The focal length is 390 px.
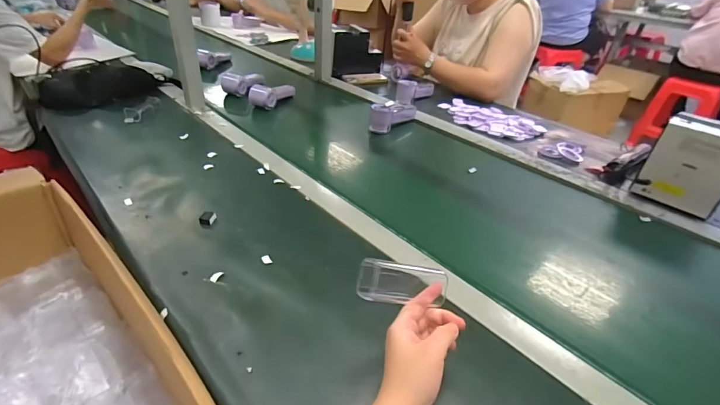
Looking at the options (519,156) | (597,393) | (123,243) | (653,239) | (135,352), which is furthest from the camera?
(519,156)

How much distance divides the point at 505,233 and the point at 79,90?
111.1cm

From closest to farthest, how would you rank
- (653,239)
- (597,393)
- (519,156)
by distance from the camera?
1. (597,393)
2. (653,239)
3. (519,156)

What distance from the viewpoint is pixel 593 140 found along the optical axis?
3.592 feet

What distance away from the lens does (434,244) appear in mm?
723

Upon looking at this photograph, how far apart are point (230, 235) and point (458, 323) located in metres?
0.382

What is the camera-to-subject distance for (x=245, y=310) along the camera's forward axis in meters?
0.501

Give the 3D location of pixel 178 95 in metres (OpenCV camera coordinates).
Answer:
(-0.525, -0.308, 1.100)

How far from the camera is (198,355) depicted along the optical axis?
0.450 m

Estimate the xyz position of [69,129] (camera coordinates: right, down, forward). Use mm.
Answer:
(-704, -177, 902)

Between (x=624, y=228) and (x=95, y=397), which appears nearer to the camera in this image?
(x=95, y=397)

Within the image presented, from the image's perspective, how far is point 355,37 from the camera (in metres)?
1.287

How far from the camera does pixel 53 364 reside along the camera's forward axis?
1.574 feet

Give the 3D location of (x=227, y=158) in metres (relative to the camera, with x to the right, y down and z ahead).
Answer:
(-0.287, -0.094, 0.822)

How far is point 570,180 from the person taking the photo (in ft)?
2.746

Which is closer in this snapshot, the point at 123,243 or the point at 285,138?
the point at 123,243

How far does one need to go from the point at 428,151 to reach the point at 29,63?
1339 mm

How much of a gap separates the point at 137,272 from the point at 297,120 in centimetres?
72.7

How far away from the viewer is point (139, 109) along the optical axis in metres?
0.955

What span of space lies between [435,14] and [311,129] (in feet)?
2.270

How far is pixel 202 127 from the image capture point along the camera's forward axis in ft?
3.067

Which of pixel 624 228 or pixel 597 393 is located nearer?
pixel 597 393

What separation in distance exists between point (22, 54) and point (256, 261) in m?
1.270
